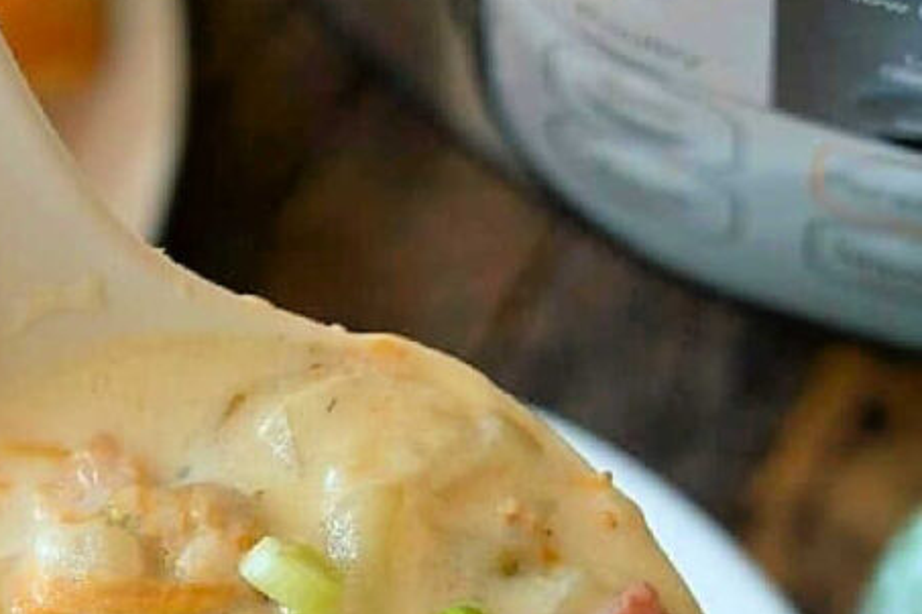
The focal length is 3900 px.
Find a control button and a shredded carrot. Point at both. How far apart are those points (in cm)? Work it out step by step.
Control button: pixel (642, 106), depth ≈ 47.9 cm
Shredded carrot: pixel (121, 600), depth ≈ 39.6 cm
Offset across the image ≈ 8.9 cm
Depth offset = 47.9 - 39.6 = 8.3 cm
Total distance = √(offset across the image² + depth offset²) = √(8.9² + 8.3²) = 12.2 cm
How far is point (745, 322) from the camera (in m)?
0.547
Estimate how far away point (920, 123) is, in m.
0.449
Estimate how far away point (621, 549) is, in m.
0.402
